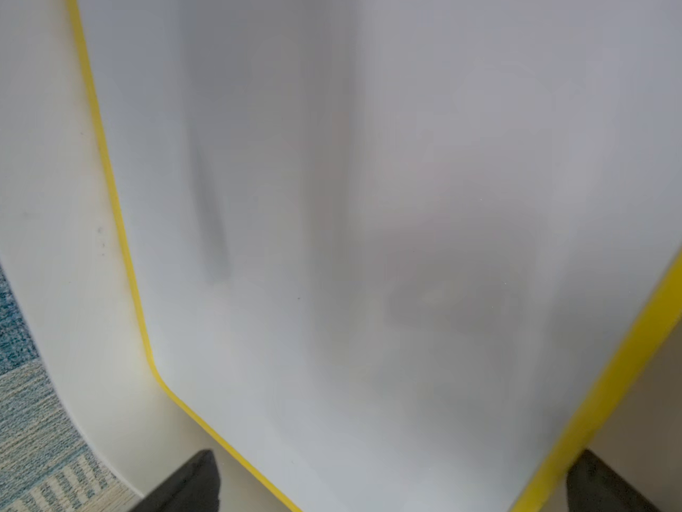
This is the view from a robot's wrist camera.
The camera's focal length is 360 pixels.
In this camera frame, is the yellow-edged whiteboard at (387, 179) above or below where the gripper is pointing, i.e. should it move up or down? up
